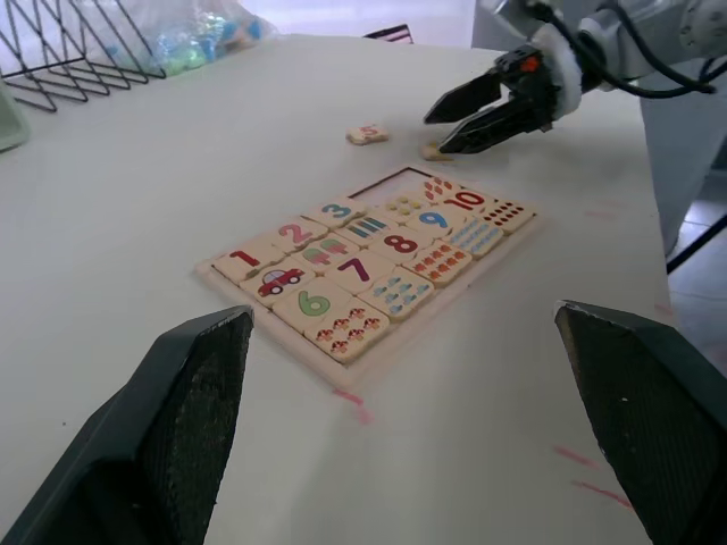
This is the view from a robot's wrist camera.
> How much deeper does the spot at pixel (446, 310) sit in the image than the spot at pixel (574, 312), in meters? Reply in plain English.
0.140 metres farther.
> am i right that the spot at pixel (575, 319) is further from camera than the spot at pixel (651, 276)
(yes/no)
no
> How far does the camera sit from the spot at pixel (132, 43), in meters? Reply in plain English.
I'd estimate 0.615 metres.
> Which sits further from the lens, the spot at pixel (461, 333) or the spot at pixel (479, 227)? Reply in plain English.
Farther: the spot at pixel (479, 227)
